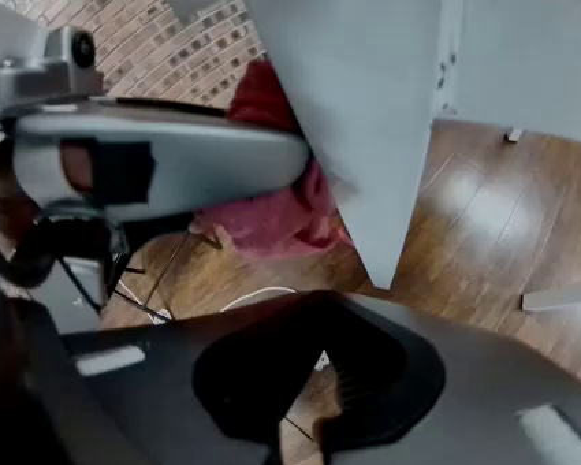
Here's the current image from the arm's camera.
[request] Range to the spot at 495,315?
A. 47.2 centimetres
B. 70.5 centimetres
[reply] A. 47.2 centimetres
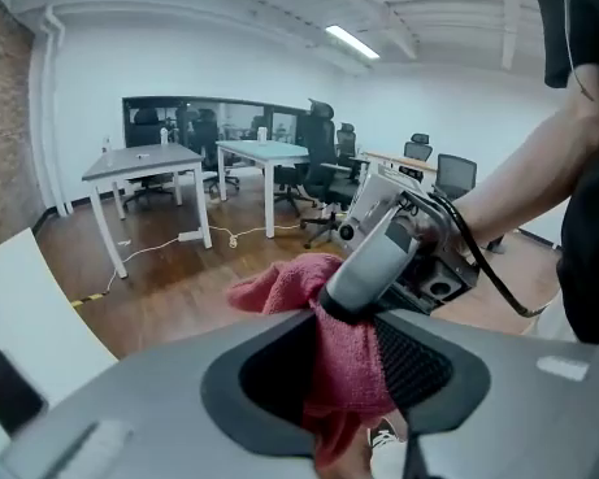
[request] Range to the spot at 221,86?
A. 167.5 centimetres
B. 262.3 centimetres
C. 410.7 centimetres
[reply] B. 262.3 centimetres
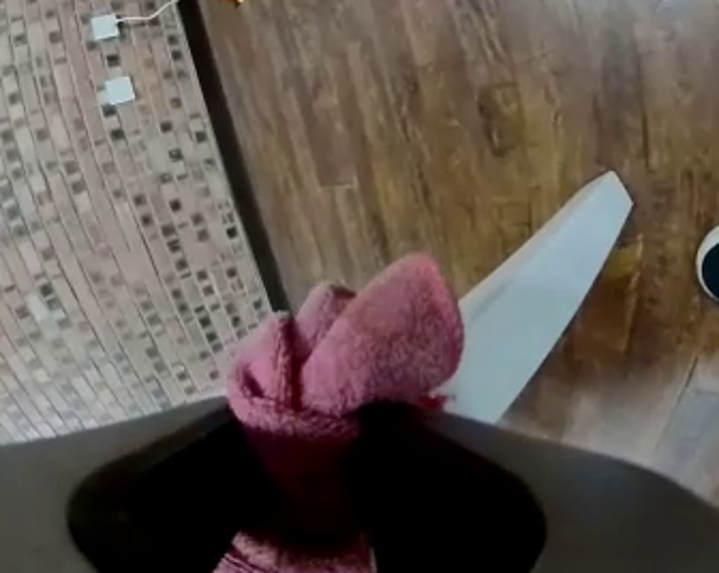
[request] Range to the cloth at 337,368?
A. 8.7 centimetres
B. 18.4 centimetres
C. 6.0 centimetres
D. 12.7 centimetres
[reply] A. 8.7 centimetres
